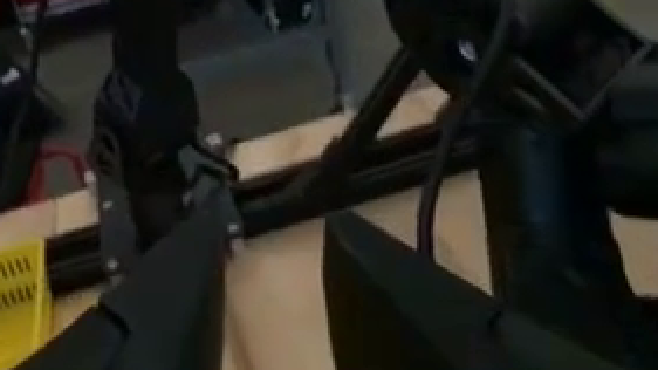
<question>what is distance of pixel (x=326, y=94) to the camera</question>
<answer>268.3 cm</answer>
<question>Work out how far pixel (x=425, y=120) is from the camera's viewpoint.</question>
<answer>79.0 cm</answer>
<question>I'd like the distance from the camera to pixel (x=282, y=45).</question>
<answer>291.9 cm</answer>
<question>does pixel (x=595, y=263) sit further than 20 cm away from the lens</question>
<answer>yep</answer>
